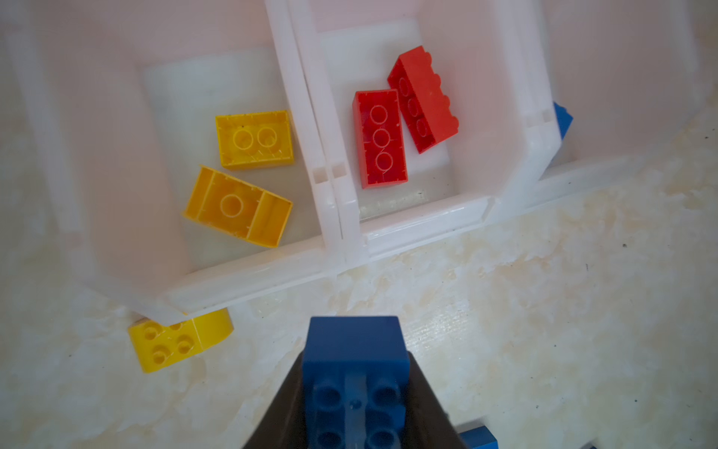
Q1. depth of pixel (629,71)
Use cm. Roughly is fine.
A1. About 18cm

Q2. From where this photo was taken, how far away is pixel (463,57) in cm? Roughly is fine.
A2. About 17cm

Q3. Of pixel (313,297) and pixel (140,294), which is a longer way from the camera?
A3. Pixel (313,297)

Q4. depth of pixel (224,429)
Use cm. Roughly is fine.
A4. About 19cm

